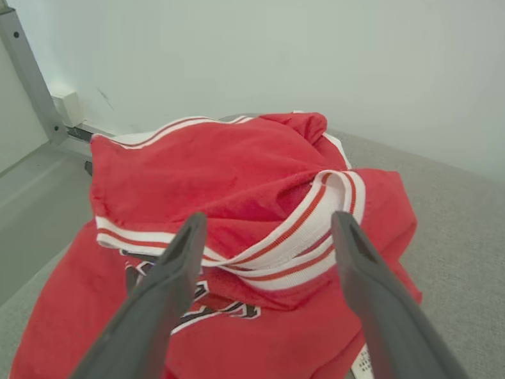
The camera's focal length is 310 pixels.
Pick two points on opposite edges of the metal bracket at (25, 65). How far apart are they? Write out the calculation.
Physical size ~ 31.5 cm
Endpoints: (1, 9), (59, 143)
Size in pixels = sqrt((59 - 1)**2 + (143 - 9)**2) = 146 px
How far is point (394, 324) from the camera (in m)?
0.069
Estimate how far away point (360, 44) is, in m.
0.466
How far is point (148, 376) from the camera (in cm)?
6.5
